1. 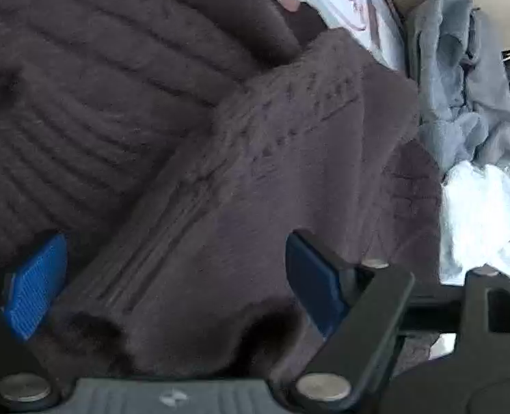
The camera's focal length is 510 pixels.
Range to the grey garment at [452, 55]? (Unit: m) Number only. 0.696
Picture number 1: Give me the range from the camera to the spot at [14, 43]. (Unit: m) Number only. 0.144
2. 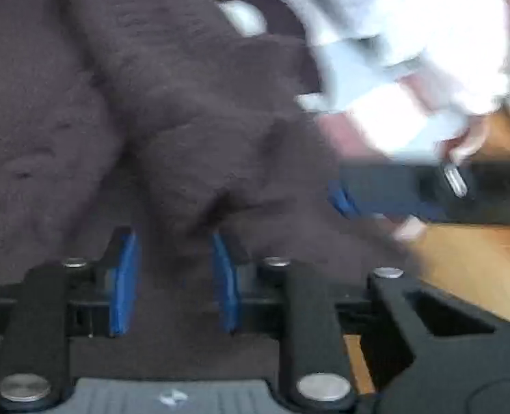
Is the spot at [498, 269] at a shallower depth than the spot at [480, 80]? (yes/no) yes
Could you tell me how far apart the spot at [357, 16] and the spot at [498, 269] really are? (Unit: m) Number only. 0.306
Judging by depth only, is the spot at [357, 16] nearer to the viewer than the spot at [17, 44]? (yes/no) no
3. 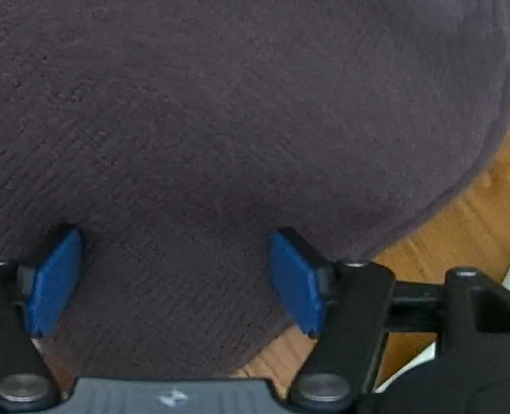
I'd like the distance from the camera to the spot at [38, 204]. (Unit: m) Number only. 0.140
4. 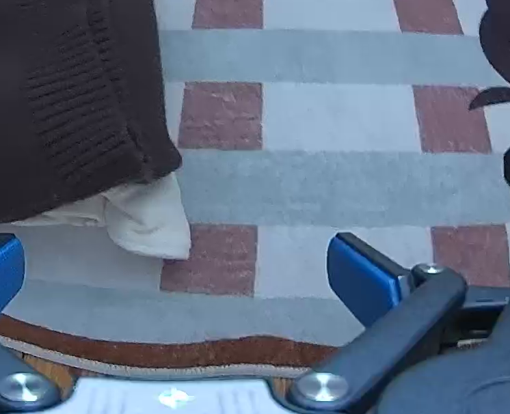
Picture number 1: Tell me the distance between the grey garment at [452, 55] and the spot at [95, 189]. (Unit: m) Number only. 0.668
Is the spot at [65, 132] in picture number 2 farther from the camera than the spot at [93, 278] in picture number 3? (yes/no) yes
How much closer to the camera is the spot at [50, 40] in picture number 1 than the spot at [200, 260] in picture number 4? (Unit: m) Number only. 0.215
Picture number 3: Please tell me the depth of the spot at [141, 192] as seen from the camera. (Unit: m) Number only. 0.149
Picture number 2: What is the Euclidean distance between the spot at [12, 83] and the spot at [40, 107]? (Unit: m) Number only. 0.017
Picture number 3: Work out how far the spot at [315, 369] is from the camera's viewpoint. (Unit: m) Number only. 0.073
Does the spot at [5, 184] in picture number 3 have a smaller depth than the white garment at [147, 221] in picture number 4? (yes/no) yes
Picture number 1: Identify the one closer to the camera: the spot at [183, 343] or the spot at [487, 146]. spot at [183, 343]
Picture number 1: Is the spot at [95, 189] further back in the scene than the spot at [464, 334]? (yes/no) yes
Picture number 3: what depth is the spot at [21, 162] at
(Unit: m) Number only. 0.138
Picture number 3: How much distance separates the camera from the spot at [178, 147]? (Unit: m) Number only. 0.148
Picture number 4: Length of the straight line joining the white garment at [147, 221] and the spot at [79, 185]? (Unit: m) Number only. 0.055
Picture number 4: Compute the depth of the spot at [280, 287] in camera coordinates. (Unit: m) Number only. 0.364
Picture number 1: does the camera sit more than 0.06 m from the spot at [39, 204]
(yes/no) yes
